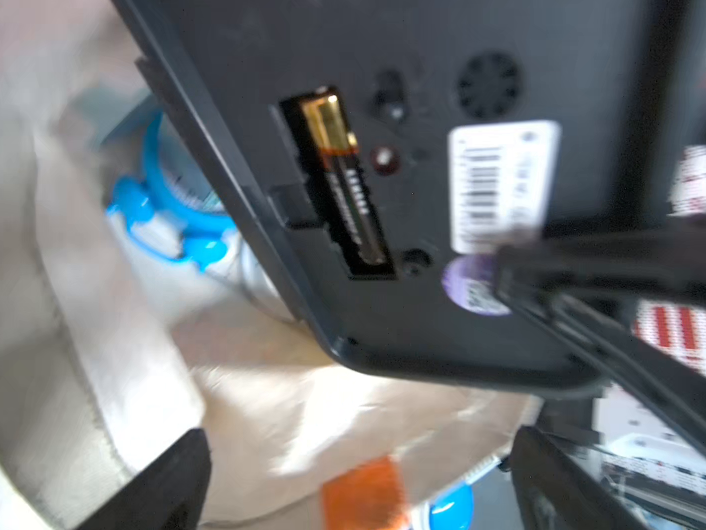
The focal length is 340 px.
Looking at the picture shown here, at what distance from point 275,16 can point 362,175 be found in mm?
41

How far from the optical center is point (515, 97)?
7.2 cm

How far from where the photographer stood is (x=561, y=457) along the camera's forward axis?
7.8 centimetres

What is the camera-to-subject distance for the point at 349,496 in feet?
0.536

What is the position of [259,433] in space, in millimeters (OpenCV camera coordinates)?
(-50, 85, 184)

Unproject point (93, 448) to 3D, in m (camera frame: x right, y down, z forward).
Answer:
(-0.090, 0.059, 0.119)

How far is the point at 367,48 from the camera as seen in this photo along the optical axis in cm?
7.5

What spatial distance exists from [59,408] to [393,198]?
124mm

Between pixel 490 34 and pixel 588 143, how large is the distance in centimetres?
3.1

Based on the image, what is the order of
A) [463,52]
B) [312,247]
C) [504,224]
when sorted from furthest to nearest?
[312,247]
[504,224]
[463,52]

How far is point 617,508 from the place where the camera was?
64mm

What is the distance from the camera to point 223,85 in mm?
91

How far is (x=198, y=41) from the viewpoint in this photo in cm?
8.6

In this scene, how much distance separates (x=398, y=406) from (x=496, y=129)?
0.159 meters

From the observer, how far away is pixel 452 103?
0.250ft

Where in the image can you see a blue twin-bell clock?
(166,208)

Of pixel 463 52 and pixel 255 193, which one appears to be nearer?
pixel 463 52

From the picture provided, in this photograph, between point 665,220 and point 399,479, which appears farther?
point 399,479
